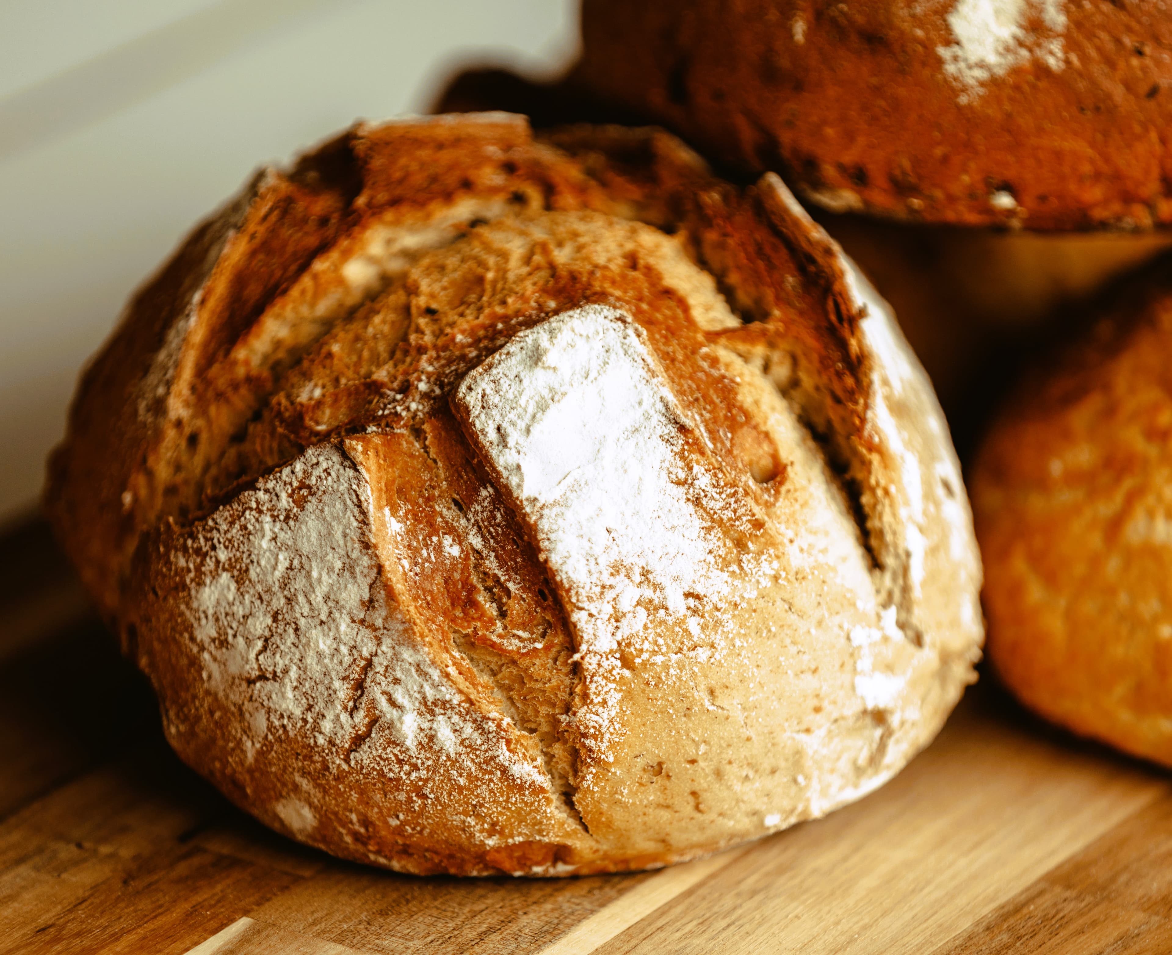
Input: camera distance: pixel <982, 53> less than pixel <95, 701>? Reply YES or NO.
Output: YES
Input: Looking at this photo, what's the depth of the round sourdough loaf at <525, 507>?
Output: 38.8 cm
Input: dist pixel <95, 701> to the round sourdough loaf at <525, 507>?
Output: 18.7 cm
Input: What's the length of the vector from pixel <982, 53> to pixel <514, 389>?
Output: 13.5 cm
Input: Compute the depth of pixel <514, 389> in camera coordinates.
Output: 39.3 cm
